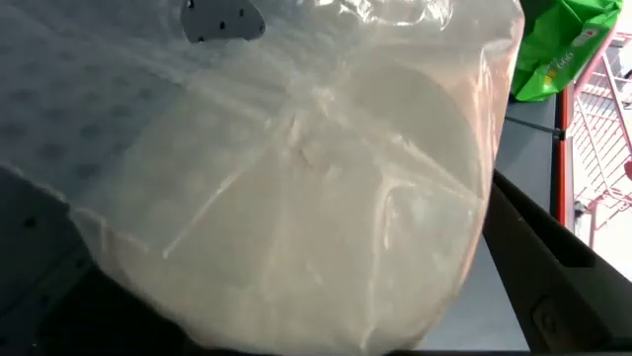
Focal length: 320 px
Operator: Say whether the surface at [571, 39] sits closer to the lens than the surface at [449, 335] does.
Robot: no
Operator: Range to the surface at [507, 136]?
Robot: 33.4 centimeters
Operator: How far is the surface at [449, 335] away from the surface at [507, 136]?
Robot: 21.9 centimeters
Operator: Can you estimate how far the surface at [560, 168] is from the surface at [546, 44]?
Robot: 12.6 centimeters
Operator: Please tell me the depth of the surface at [489, 293] as seen from the camera.
Robot: 23.5 centimeters
Operator: Next, the distance between the surface at [571, 39] and the surface at [553, 139].
Robot: 9.7 centimeters
Operator: What distance is the surface at [546, 44] from the camera at?
Robot: 32.2 centimeters
Operator: From the camera, how far is the surface at [560, 168]?
Robot: 30.6 centimeters
